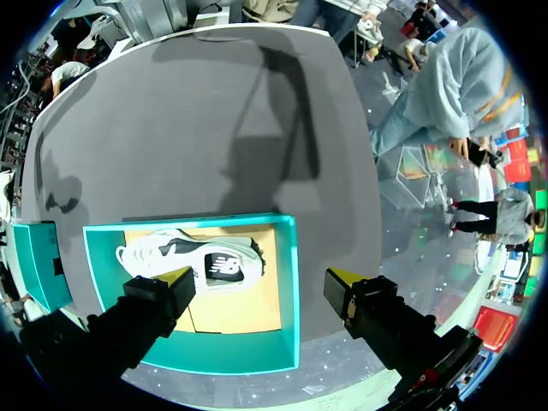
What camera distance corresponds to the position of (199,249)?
26.2 cm

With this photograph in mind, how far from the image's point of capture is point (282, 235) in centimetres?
29.6

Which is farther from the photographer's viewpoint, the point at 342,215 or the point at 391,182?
the point at 391,182

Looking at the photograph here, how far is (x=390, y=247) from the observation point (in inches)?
51.08

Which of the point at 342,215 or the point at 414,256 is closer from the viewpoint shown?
the point at 342,215

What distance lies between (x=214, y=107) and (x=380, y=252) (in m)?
0.559

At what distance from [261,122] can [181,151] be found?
18.8 centimetres

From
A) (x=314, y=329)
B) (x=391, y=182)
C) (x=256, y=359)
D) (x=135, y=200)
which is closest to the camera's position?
(x=256, y=359)

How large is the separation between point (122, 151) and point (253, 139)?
33.6 cm

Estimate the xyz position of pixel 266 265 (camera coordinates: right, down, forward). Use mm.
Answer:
(-3, 129, 369)

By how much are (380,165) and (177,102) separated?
4.971ft

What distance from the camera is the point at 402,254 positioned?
1.320 metres

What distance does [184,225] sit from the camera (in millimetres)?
222

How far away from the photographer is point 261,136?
0.377 meters

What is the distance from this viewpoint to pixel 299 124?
38.8cm

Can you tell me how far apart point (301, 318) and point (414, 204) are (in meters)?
1.649

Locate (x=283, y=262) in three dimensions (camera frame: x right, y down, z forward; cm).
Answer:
(2.6, 9.7, 29.5)

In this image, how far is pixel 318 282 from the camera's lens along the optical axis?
38.7 centimetres

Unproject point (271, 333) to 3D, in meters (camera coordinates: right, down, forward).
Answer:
(0.009, 0.305, 0.352)

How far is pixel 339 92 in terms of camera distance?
40.8 cm

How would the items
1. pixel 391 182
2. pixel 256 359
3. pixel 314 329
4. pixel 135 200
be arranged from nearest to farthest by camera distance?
pixel 256 359 < pixel 135 200 < pixel 314 329 < pixel 391 182

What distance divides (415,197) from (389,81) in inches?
52.13

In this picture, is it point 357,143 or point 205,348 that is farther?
point 357,143
